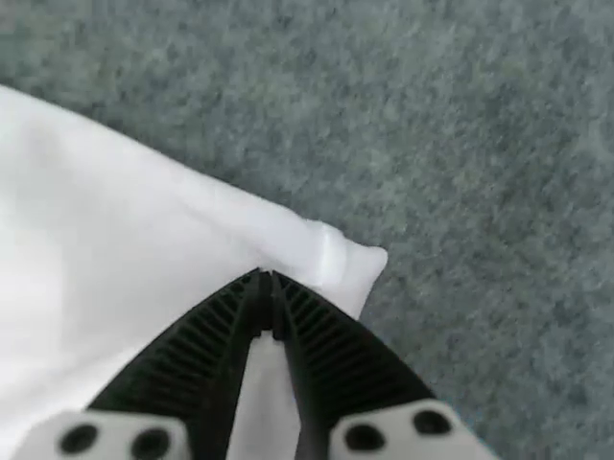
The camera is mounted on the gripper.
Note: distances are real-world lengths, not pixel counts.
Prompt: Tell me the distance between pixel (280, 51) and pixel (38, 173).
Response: about 66 mm

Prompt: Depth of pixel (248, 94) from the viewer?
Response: about 114 mm

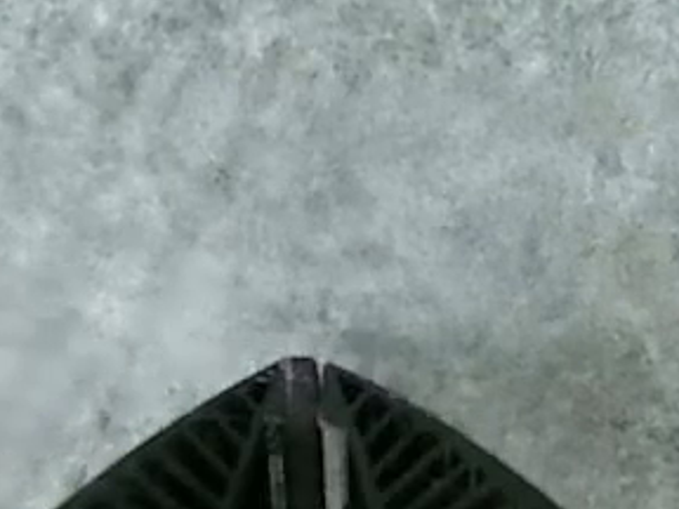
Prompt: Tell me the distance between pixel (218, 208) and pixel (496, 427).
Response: about 43 mm

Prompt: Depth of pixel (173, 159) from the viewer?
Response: about 130 mm

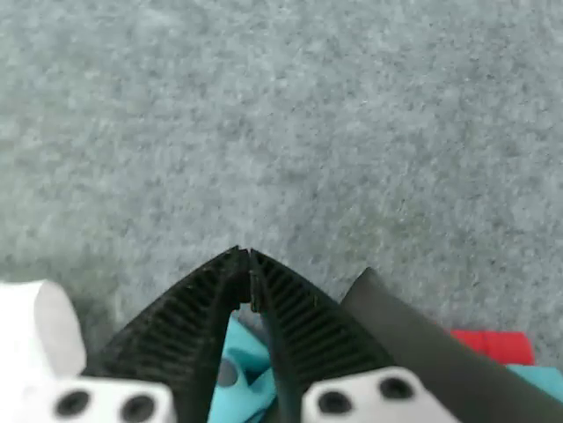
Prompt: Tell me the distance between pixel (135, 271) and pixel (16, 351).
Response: about 47 mm

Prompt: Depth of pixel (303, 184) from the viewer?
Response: about 175 mm

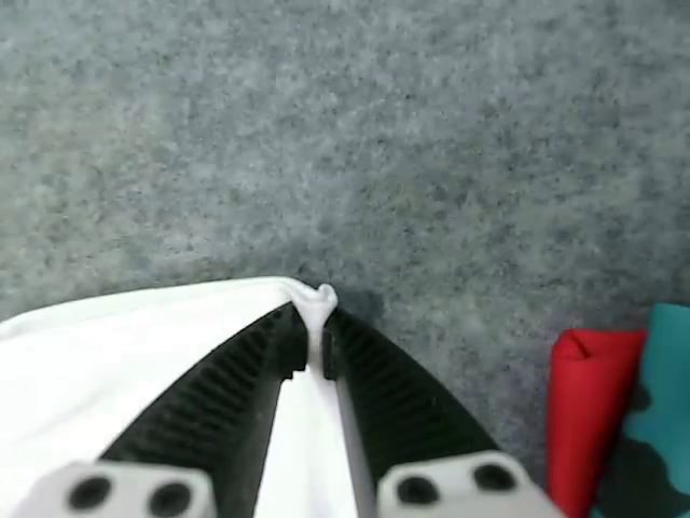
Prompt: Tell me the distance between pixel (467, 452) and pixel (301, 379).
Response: about 55 mm

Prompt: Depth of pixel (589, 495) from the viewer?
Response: about 122 mm

